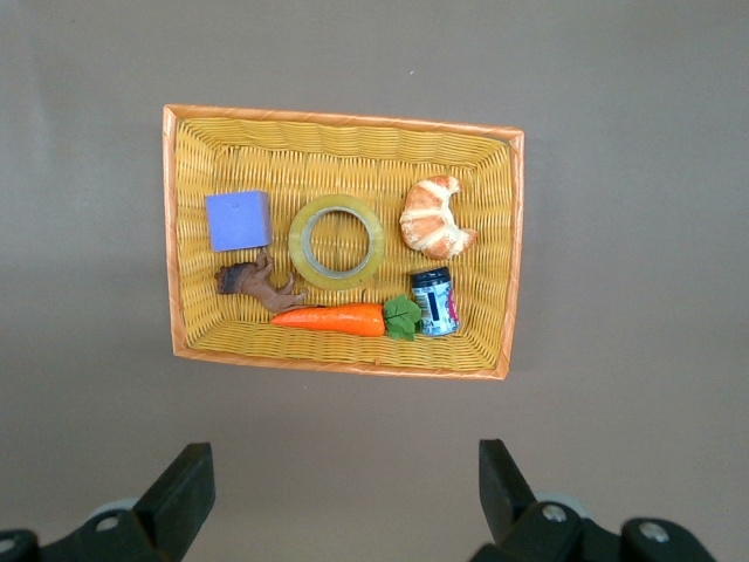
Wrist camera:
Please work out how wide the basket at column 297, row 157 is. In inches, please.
15

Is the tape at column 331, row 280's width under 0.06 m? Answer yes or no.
no

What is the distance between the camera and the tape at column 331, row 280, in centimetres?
54

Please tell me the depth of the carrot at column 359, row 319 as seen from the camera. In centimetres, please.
54

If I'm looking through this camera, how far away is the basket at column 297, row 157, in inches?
22

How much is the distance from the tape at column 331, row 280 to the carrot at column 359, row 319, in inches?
2

